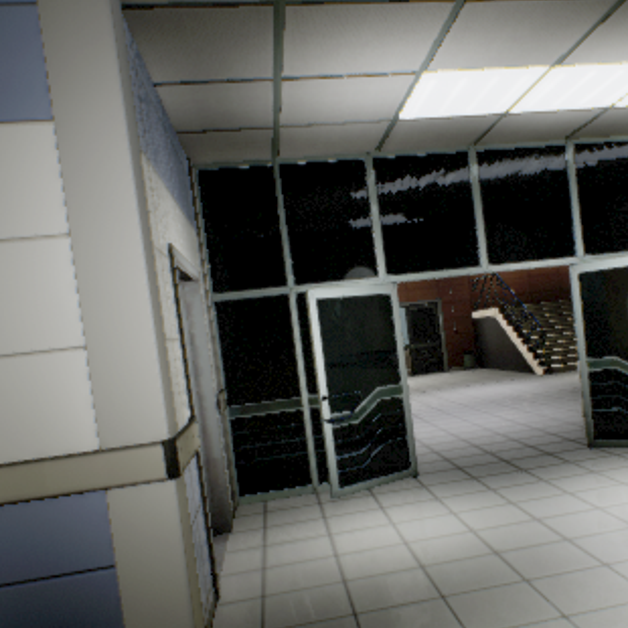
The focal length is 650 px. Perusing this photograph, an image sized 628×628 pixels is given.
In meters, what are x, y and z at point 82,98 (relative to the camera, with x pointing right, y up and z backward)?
(-0.99, 0.93, -3.07)

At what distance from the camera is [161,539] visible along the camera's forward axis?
118 inches

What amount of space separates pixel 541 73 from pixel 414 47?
4.02 feet

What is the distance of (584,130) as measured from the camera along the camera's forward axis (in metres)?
6.42

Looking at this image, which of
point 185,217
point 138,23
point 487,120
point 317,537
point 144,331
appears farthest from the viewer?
point 487,120

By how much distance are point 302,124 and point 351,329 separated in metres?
1.90

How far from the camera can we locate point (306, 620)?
11.4 ft

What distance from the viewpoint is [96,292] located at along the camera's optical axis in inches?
119

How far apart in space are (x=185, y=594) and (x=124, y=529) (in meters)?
0.41

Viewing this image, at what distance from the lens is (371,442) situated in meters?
6.23

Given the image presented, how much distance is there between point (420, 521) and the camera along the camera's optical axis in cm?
492

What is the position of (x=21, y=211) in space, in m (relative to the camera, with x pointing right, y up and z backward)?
(-1.25, 0.43, -3.05)

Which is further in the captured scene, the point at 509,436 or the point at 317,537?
the point at 509,436

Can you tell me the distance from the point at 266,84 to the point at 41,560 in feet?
10.7

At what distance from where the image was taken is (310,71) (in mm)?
4486

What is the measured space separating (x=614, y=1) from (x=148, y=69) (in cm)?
284

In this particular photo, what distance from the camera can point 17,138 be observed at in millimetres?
3065

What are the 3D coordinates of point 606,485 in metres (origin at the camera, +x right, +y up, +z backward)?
(2.49, -1.46, -5.14)

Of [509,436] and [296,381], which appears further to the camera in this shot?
[509,436]

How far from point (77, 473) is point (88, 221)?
1107 mm

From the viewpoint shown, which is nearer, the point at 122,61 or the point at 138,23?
the point at 122,61

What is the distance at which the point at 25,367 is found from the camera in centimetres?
302

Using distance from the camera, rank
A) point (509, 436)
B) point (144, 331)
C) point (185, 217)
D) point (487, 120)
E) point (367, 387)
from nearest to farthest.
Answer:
point (144, 331), point (185, 217), point (487, 120), point (367, 387), point (509, 436)
